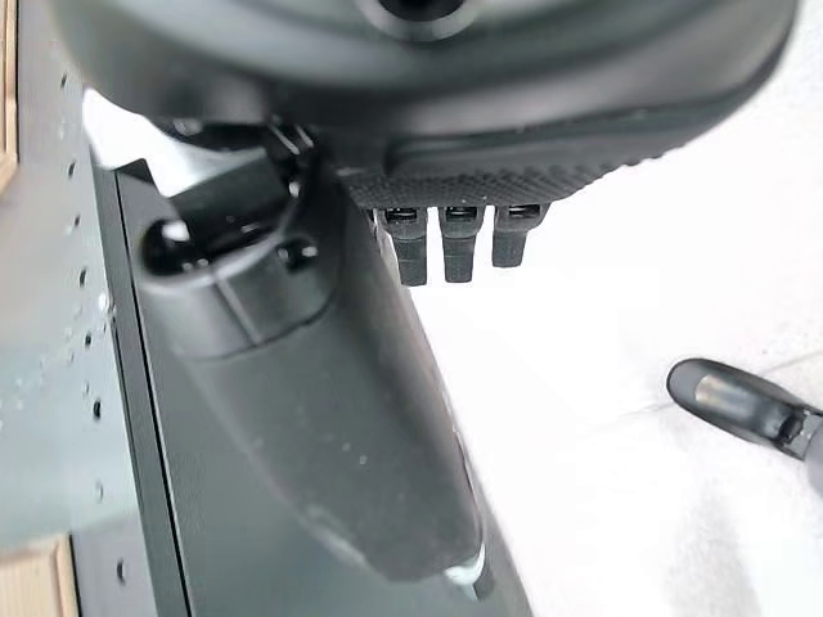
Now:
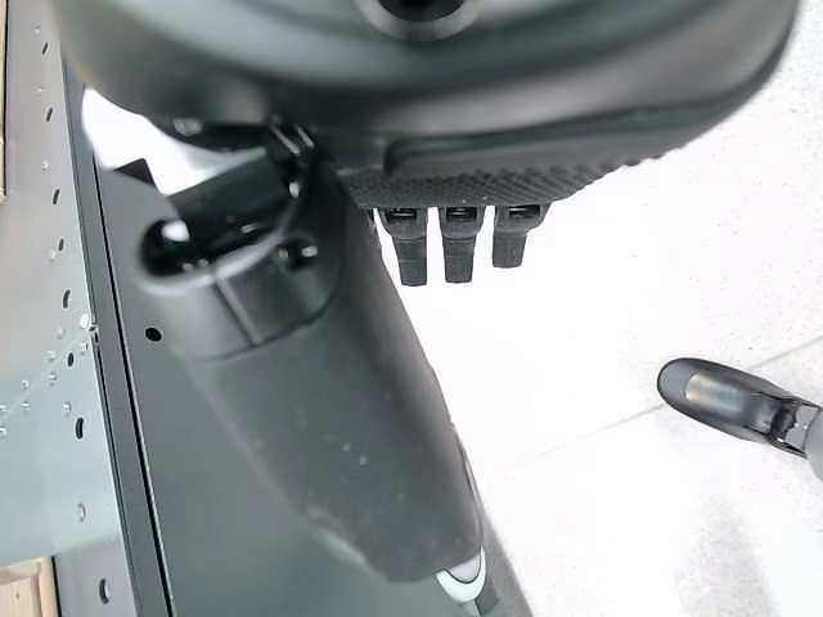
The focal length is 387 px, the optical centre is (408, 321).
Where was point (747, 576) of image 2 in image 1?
[741, 575]
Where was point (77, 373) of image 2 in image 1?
[95, 354]
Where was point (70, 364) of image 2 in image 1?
[87, 344]
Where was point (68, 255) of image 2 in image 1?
[85, 232]
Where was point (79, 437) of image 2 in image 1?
[96, 418]
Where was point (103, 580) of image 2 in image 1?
[121, 559]
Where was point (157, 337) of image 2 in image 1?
hidden
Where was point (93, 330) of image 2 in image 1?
[111, 312]
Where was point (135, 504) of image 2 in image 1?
[153, 486]
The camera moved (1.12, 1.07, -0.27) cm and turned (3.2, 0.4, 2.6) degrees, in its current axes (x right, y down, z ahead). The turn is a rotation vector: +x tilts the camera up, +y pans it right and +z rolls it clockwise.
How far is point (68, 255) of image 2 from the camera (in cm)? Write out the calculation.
Same point in image 1: (85, 232)
Lens distortion: small
With the camera's turn undone = (85, 232) rotated by (-3.2, -0.4, -2.6) degrees = (80, 269)
Shift in y = 269 - 255 = 14 px
Pixels from centre = 269 - 321 = -52 px
Depth = (focal length * move down - pixels from centre * move ahead) / shift = (387 * 1.07 - (-52) * (-0.27)) / 14 = (414.09 - 14.04) / 14 = 400.05 / 14 = 28.6 cm
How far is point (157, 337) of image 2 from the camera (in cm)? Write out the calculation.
Same point in image 1: hidden, so can't triangulate
Depth by eye: about 29.2 cm
